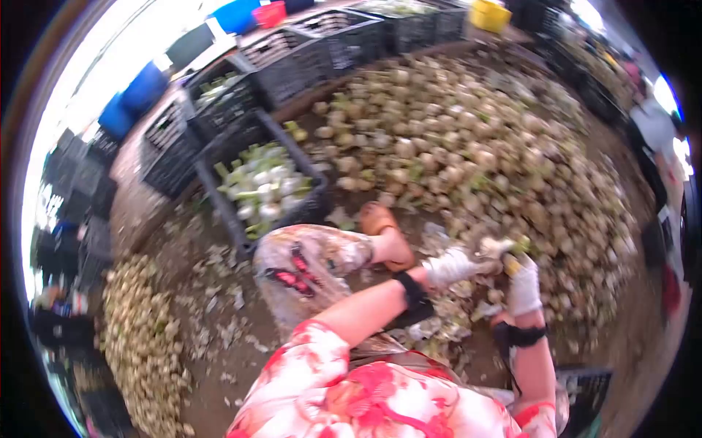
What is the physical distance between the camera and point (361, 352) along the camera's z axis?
0.36 meters

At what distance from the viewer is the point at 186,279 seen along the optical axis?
2.663ft

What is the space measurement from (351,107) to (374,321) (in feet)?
2.76

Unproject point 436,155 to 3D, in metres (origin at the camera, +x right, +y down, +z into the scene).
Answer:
(0.261, -0.248, 0.670)

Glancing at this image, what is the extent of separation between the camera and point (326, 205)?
80.8 centimetres

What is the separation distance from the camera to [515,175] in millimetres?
543

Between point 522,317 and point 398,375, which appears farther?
point 522,317

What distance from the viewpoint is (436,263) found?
12.86 inches

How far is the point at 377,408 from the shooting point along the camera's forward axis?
16.9cm

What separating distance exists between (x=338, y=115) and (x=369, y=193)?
1.231 ft

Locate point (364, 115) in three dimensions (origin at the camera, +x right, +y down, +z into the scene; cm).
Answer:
(3.3, -48.5, 84.7)

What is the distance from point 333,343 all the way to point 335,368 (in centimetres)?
3.9

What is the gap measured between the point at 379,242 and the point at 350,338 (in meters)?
0.30

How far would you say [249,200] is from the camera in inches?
27.63

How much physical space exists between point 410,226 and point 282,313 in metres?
0.55

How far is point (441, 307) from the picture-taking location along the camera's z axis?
0.60 m

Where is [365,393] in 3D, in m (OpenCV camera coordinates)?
(0.009, 0.166, 0.186)

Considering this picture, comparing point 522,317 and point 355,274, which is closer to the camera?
point 522,317

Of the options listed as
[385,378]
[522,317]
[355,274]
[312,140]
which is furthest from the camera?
[312,140]

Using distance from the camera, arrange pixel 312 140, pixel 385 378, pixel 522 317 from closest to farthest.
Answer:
pixel 385 378 < pixel 522 317 < pixel 312 140

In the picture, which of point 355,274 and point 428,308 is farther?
point 355,274

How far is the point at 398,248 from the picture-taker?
2.095 ft

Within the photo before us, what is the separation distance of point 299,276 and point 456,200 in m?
0.60
